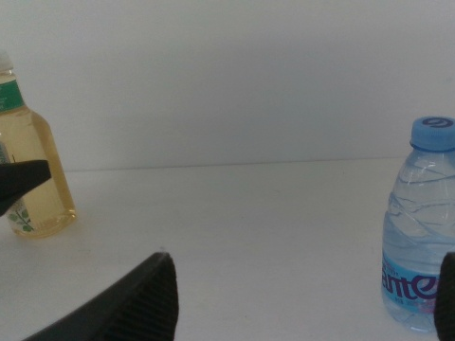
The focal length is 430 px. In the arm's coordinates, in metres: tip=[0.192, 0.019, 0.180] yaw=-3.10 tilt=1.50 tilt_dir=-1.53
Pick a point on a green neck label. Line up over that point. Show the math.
Green neck label: at (1, 96)
Spot straight below the gripper: below the image
Gap right in the image ~ -0.294 m
Gap up in the image ~ 0.332 m
Image right, in the arm's axes = (cos(yaw), sin(yaw)) = (cos(-3.10), sin(-3.10)) = (-0.999, -0.042)
Image up, in the arm's axes = (-sin(yaw), cos(yaw)) = (0.042, -0.999)
Move = gap right * image right + gap up * image up = -0.294 * (-0.999, -0.042) + 0.332 * (0.042, -0.999) = (0.308, -0.319) m
Goal = tip + move = (0.192, 0.019) + (0.308, -0.319) = (0.500, -0.300) m
Length of the move = sqrt(0.308**2 + (-0.319)**2) = 0.443 m
Lined up before moving (within 0.02 m)? 0.443 >= 0.02, so no
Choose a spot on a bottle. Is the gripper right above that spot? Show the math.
Bottle: at (428, 221)
Spot straight below the gripper: below the image
Gap right in the image ~ 0.087 m
Gap up in the image ~ 0.154 m
Image right, in the arm's axes = (cos(yaw), sin(yaw)) = (cos(-3.10), sin(-3.10)) = (-0.999, -0.042)
Image up, in the arm's axes = (-sin(yaw), cos(yaw)) = (0.042, -0.999)
Move = gap right * image right + gap up * image up = 0.087 * (-0.999, -0.042) + 0.154 * (0.042, -0.999) = (-0.080, -0.158) m
Goal = tip + move = (0.192, 0.019) + (-0.080, -0.158) = (0.112, -0.139) m
Length of the move = sqrt((-0.080)**2 + (-0.158)**2) = 0.177 m
Lined up (within 0.02 m)? 0.177 >= 0.02, so no
